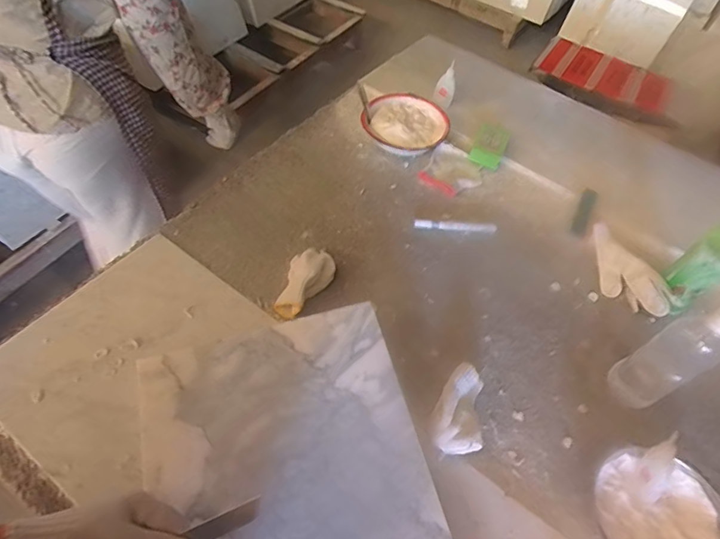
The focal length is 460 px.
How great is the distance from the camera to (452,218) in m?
0.803

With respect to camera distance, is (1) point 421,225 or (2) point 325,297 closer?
(2) point 325,297

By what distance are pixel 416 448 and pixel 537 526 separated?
170 mm

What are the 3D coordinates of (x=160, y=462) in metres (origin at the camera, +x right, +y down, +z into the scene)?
(-0.220, 0.214, 0.508)

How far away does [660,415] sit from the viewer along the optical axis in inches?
24.71

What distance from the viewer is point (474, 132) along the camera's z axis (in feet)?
3.032

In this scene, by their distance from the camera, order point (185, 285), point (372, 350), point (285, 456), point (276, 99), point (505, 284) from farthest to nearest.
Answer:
1. point (276, 99)
2. point (505, 284)
3. point (185, 285)
4. point (372, 350)
5. point (285, 456)

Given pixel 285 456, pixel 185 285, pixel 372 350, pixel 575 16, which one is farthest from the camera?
pixel 575 16

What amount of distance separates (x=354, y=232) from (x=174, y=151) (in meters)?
1.362

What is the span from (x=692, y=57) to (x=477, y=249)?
2.187 m

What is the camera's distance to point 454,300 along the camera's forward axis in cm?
70.3

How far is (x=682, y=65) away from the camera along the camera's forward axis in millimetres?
2200

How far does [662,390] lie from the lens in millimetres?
586

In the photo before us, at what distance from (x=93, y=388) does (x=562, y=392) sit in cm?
61.0

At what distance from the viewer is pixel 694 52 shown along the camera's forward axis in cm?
215.1

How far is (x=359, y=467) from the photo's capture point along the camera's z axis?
51.4 cm

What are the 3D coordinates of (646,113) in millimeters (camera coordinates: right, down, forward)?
(848, -463, 1365)

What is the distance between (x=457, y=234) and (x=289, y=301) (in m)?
0.315

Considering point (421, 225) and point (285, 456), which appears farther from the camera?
point (421, 225)

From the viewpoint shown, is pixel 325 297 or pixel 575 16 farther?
pixel 575 16

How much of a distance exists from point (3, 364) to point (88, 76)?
1.597 feet

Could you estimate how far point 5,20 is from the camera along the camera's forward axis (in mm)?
677

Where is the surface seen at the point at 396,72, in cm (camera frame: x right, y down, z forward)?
(8.2, -44.9, 104.8)
